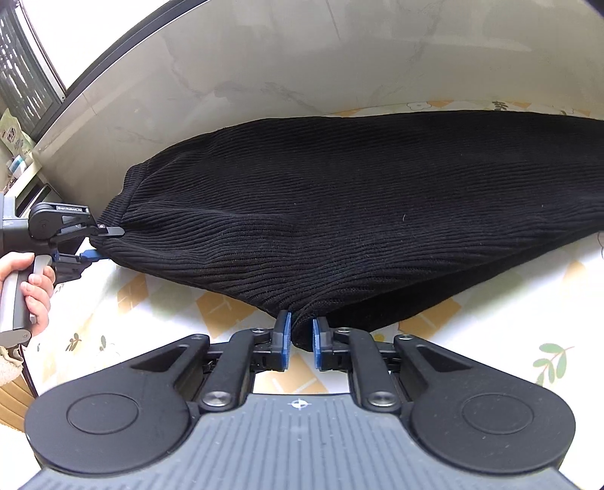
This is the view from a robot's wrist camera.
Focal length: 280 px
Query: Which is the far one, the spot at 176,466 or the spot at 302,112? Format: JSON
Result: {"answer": "spot at 302,112"}
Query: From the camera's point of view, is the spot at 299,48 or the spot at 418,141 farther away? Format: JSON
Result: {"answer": "spot at 299,48"}
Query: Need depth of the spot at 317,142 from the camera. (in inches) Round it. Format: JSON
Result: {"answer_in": 11}
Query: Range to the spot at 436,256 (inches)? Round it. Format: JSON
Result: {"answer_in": 6}
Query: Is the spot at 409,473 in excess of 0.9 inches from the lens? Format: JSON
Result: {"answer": true}
